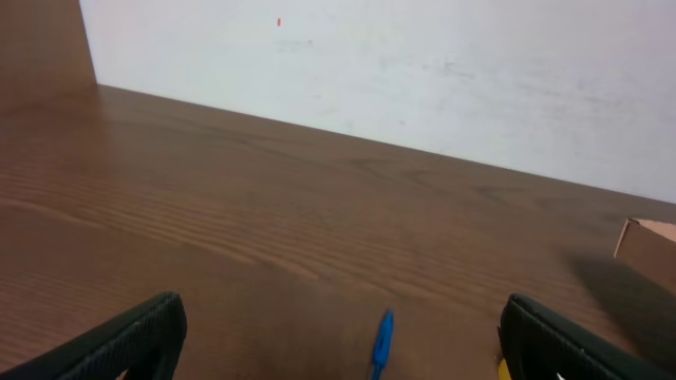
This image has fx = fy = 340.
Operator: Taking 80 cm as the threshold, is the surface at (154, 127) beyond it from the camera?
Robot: no
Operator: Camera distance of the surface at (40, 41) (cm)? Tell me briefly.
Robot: The depth is 54.4 cm.
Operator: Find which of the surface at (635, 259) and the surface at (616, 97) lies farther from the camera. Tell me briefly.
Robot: The surface at (616, 97).
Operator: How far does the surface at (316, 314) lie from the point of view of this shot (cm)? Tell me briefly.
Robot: It's about 29.5 cm away.
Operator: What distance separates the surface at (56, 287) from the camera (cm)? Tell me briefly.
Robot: 27.8 cm or so.
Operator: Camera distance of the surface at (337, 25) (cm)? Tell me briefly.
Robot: 54.3 cm.
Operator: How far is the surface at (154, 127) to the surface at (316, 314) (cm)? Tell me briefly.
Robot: Somewhere around 42.5 cm.
